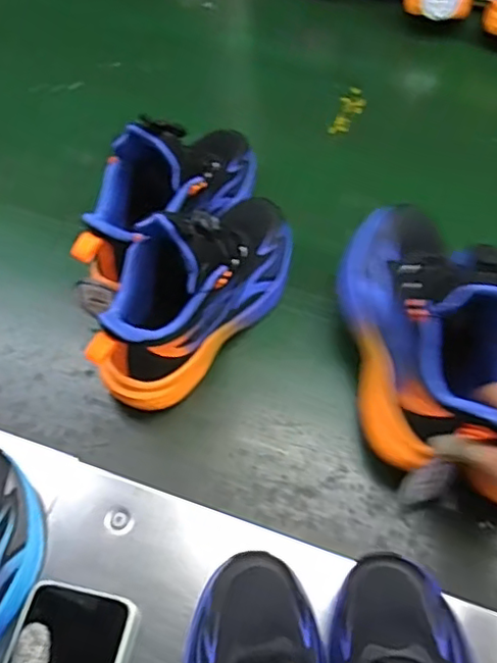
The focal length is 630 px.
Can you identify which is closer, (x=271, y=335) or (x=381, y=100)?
(x=271, y=335)

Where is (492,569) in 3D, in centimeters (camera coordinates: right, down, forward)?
(19.3, 18.9, 48.7)

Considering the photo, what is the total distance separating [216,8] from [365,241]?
2.143 feet

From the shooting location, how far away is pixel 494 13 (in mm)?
817

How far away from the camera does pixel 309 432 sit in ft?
1.775

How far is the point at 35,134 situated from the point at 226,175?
278 mm

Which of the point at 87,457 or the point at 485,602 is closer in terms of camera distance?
the point at 485,602

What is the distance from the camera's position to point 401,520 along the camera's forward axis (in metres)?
0.499

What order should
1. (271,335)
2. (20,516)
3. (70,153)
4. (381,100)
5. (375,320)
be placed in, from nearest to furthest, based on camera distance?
1. (20,516)
2. (375,320)
3. (271,335)
4. (70,153)
5. (381,100)

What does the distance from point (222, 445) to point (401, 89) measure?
25.30 inches

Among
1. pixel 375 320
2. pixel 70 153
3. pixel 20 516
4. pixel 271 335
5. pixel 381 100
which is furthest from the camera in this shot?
pixel 381 100

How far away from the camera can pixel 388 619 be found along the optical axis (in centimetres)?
38.3

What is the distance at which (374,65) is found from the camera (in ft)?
3.047

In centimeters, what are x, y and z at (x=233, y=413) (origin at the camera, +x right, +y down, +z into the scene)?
(-1.3, 7.3, 55.2)

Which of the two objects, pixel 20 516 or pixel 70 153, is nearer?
pixel 20 516

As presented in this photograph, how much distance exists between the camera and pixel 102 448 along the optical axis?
0.538 metres

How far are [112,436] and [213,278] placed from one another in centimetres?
16.4

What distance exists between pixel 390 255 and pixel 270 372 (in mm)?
149

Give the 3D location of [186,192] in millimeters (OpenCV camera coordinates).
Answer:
(-54, -121, 553)

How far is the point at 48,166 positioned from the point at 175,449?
37.9cm

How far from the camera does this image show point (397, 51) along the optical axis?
2.983 ft

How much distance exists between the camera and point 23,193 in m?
0.707

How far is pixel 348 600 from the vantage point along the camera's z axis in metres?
0.400
